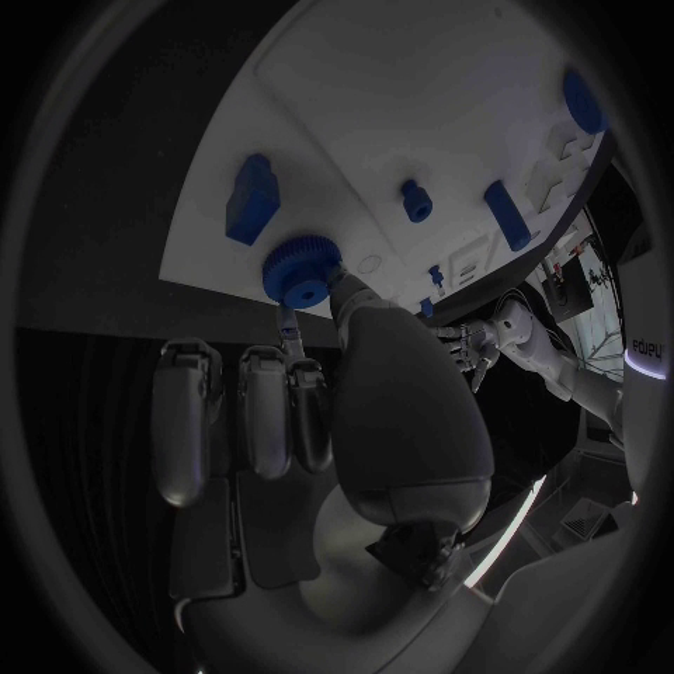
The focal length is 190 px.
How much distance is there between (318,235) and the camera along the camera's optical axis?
11.6 cm

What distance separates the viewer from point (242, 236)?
2.62 inches

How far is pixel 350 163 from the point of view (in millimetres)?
65

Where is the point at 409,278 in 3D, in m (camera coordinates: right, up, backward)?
(0.094, 0.056, -0.213)

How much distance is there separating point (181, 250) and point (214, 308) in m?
0.071

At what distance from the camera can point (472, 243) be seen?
0.556ft

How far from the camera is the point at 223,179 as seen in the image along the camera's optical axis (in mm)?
65

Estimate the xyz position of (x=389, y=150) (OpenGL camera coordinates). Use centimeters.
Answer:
(2.4, 6.3, -6.3)

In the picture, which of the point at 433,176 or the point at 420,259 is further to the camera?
the point at 420,259

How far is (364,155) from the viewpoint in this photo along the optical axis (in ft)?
0.205

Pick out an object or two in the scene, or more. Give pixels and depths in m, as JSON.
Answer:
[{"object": "blue block", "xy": [254, 197], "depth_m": 0.055}]

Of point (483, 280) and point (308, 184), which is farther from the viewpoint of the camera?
point (483, 280)

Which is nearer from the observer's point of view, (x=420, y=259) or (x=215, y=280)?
(x=215, y=280)

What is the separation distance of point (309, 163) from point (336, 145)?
0.022 m

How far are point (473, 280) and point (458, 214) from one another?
0.803 feet

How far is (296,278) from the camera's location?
11.9cm

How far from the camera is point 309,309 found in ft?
0.687

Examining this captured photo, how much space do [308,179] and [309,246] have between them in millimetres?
35
